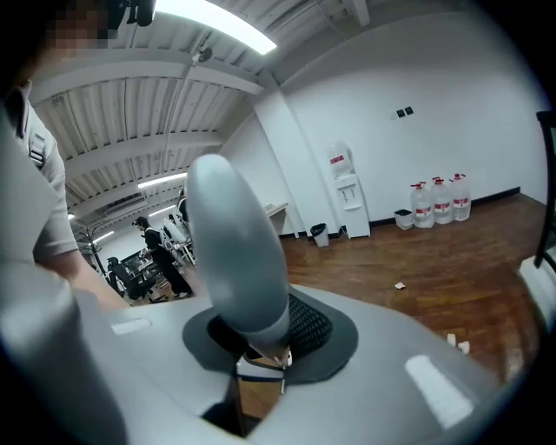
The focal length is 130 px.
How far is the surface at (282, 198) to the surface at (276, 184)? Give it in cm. Just about 29.8 cm.
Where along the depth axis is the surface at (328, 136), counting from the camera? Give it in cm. I'd estimate 160.9 cm.
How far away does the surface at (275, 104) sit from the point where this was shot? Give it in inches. 64.6 in, roughly.
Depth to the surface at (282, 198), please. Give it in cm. I'd estimate 255.6 cm.
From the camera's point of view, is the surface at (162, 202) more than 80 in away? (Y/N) Y.
